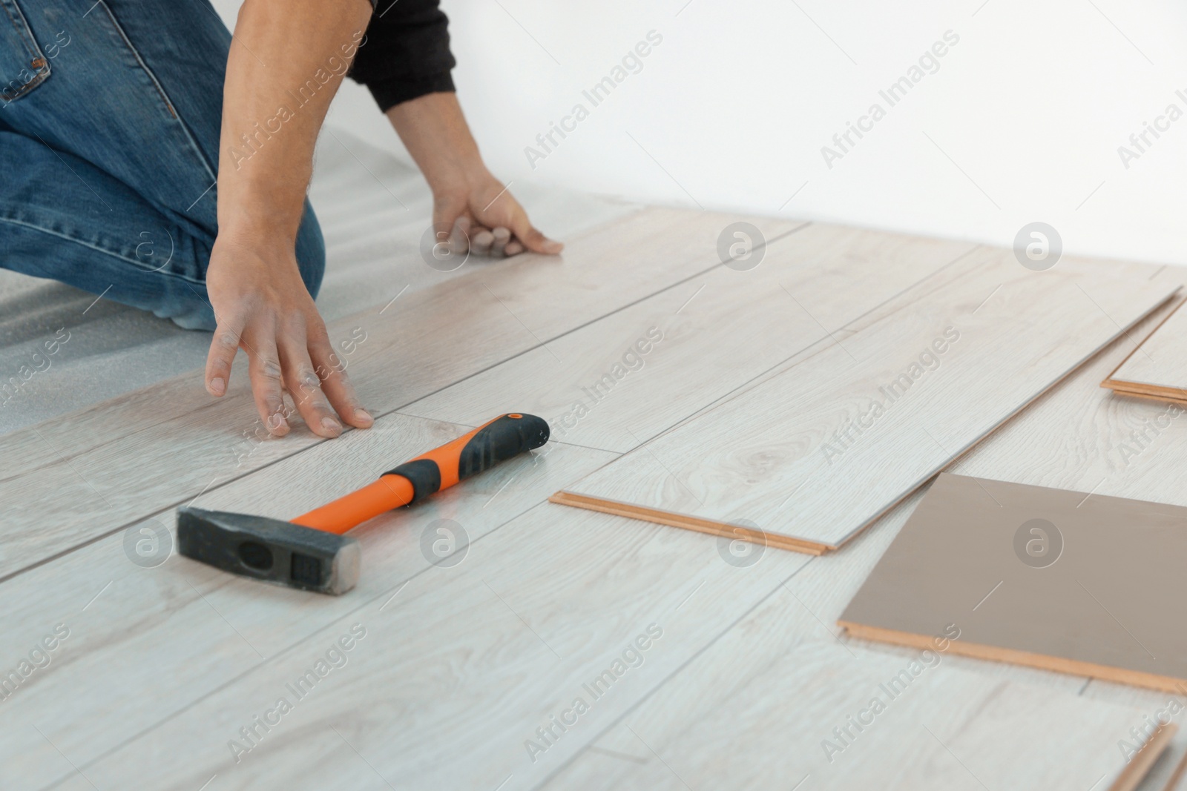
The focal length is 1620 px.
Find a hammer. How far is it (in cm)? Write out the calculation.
Pixel: (323, 527)
Edge pixels: (195, 559), (547, 431)
Apparent span = sqrt((547 - 195)^2 + (559 - 431)^2) = 375 px
Real span: about 23.2 cm
Depth = focal length * real span / apparent span = 1620 * 23.2 / 375 = 100.2 cm
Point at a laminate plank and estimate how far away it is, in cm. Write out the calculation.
Pixel: (868, 414)
Edge pixels: (555, 500), (1176, 286)
Apparent span = sqrt((1176 - 555)^2 + (500 - 286)^2) = 657 px
Real span: about 49.2 cm
Depth = focal length * real span / apparent span = 1620 * 49.2 / 657 = 121.3 cm
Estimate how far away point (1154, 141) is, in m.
1.58
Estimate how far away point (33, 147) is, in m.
1.42
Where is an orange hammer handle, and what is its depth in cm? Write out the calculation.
Pixel: (432, 472)
Edge pixels: (306, 527), (544, 422)
Apparent span = sqrt((544 - 306)^2 + (527 - 422)^2) = 260 px
Real span: about 17.3 cm
Depth = focal length * real span / apparent span = 1620 * 17.3 / 260 = 107.8 cm
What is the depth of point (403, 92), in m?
1.69
